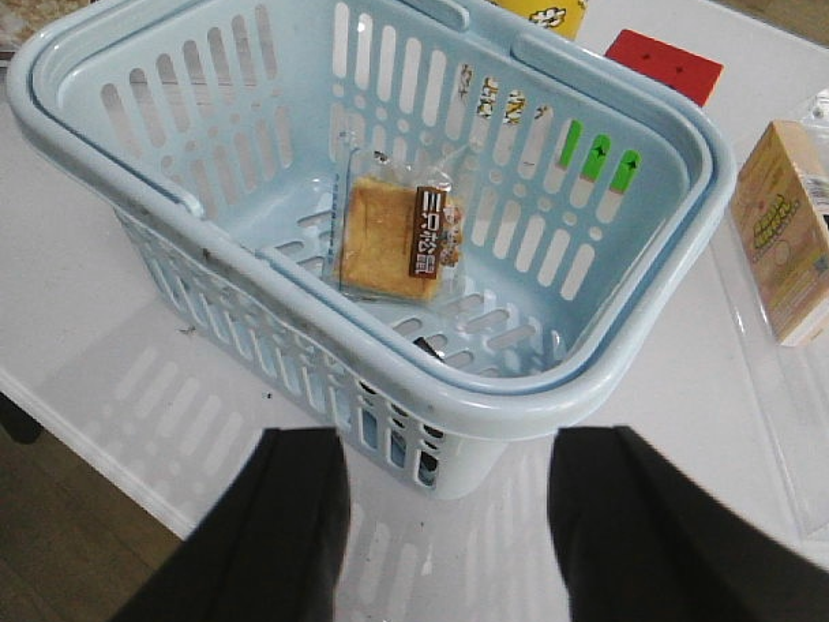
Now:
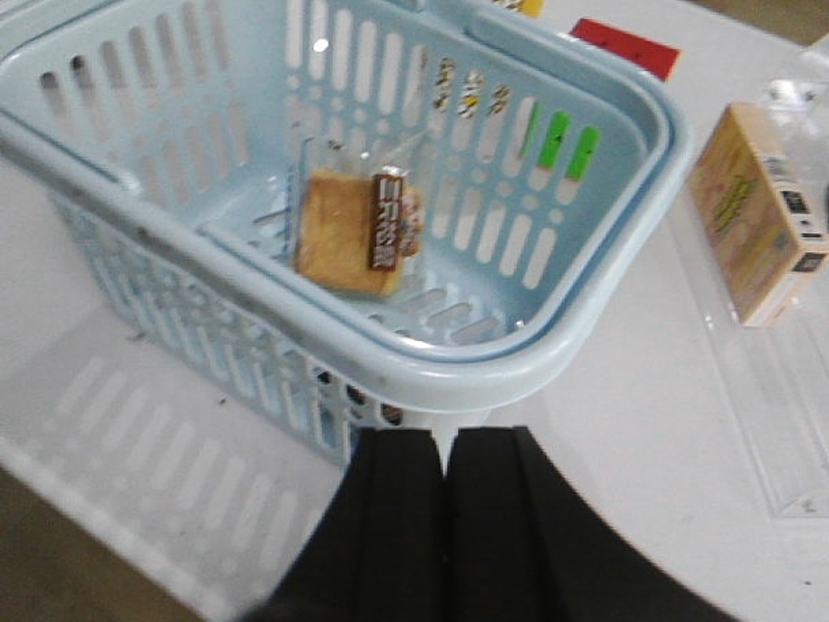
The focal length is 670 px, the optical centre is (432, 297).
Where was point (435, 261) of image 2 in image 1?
[474, 267]
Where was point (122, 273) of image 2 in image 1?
[176, 274]
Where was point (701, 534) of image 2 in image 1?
hidden
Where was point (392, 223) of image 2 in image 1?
[433, 233]
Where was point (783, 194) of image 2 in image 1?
[825, 218]
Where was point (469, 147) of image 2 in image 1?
[511, 163]
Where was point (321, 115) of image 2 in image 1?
[365, 123]
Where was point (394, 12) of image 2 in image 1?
[440, 31]
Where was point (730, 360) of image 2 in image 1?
[763, 379]
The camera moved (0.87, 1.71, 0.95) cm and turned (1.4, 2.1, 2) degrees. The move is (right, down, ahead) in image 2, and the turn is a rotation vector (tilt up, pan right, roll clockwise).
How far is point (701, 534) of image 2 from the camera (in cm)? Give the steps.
In image 1: hidden, so can't triangulate
Estimated depth ≈ 39.6 cm
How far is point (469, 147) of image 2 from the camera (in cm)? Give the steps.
In image 1: (511, 163)
Lens distortion: small
Without the rotation = (511, 163) rotated by (-1.4, -2.1, -2) degrees = (482, 178)
Disparity in y = 178 - 147 = 31 px
Pixels from centre = 178 - 297 = -119 px
Depth = (focal length · move down - pixels from centre · move ahead) / disparity = (670 · 1.71 - (-119) · 0.95) / 31 = (1145.7 - (-113.05)) / 31 = 1258.75 / 31 = 40.6 cm
